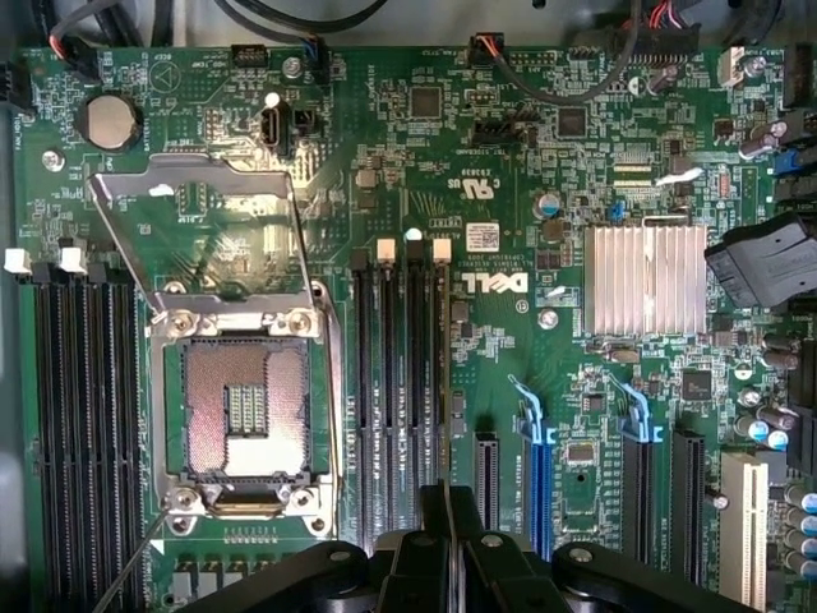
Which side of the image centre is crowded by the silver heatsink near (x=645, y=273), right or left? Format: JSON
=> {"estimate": "right"}
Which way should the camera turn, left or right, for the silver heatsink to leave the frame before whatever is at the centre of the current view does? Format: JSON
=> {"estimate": "left"}
